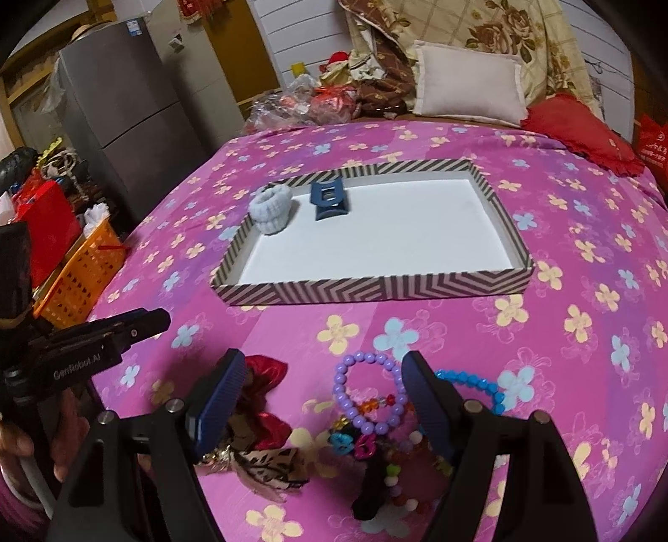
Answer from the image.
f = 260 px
Compute the norm of the vector from the spot at (423, 220) to the spot at (182, 154). I need it in cm. No need to be exact.
142 cm

Work out how far the spot at (182, 154) is from the camera's viewpoint. I need it in cm. No need to be exact.
117 cm

Compute the depth of the spot at (109, 350) in camera coordinates. I need it in cm. No need to be exact.
10 cm

distance camera the spot at (217, 237)
I need it in cm. No need to be exact.
40 cm

